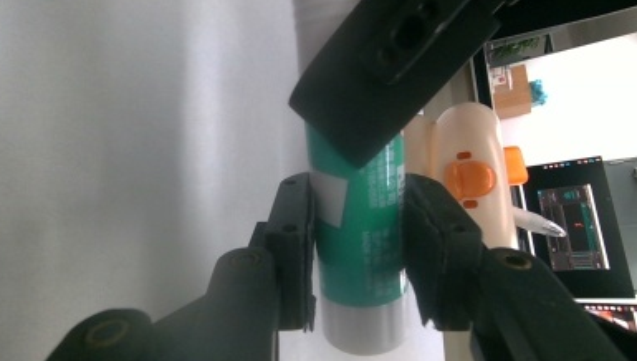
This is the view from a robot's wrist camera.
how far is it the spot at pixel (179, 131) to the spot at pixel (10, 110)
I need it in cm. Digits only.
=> 4.8
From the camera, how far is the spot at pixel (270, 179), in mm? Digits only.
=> 170
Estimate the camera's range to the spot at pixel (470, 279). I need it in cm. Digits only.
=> 7.3
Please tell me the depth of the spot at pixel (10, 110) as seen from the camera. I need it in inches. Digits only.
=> 3.4
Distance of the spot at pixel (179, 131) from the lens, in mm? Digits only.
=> 127
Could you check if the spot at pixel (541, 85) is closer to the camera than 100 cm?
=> No
